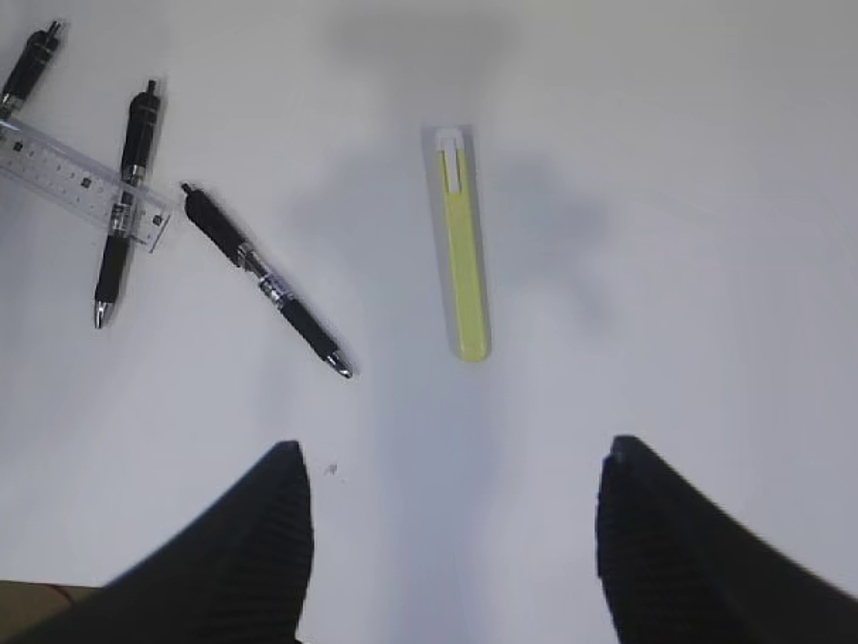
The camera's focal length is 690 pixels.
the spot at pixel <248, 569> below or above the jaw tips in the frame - Below.
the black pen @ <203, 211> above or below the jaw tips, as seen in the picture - Above.
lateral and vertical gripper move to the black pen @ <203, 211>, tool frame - 134 mm left, then 38 mm down.
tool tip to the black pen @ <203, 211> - 320 mm.
